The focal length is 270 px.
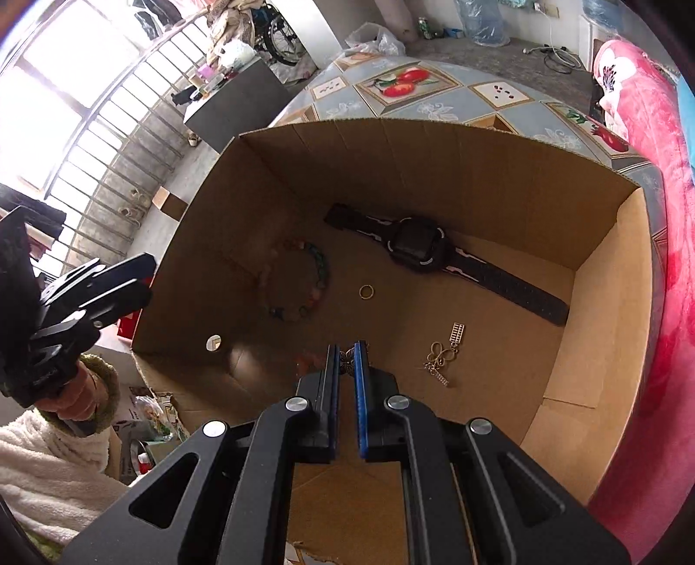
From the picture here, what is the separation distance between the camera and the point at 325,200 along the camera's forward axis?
0.263 metres

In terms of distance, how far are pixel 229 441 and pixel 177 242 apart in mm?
188

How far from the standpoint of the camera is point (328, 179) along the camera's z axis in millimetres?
223

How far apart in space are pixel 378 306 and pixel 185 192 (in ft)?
6.124

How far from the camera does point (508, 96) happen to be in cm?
22.7

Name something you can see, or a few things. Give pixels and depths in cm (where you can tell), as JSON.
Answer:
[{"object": "gold ring", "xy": [366, 291]}, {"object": "small silvery butterfly-shaped trinket", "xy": [347, 365]}, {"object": "coloured bead bracelet", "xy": [321, 265]}, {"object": "black watch", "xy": [416, 244], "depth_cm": 20.7}, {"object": "open cardboard box", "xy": [434, 165], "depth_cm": 15.2}]

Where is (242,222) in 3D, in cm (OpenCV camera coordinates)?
(-9.8, -6.2, 23.8)

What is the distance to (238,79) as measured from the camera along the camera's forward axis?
987mm

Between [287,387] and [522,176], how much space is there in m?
0.246

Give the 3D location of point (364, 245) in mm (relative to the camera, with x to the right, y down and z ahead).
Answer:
(18, -39, 242)

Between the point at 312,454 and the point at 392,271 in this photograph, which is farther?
the point at 392,271

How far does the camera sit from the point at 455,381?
176mm

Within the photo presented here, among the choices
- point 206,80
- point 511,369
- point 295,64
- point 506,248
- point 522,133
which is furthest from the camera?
point 295,64

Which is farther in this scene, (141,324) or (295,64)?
(295,64)

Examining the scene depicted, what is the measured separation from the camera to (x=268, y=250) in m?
0.274

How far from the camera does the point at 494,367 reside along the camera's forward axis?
0.167 m

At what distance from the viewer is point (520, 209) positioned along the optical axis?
0.142 metres

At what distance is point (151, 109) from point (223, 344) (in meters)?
2.529
